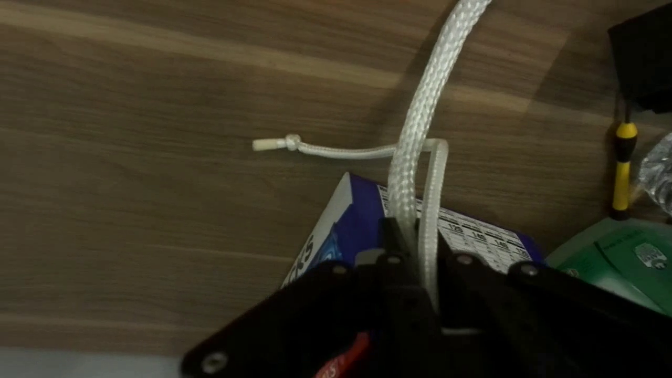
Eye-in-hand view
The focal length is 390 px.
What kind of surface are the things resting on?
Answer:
A brown wood-grain surface
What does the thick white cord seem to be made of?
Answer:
It seems to be made of braided synthetic fibre.
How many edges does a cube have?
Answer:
12 edges
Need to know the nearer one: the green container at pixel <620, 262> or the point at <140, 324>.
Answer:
The green container at pixel <620, 262>
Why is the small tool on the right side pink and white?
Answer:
It isn't pink and white; it's yellow and black.
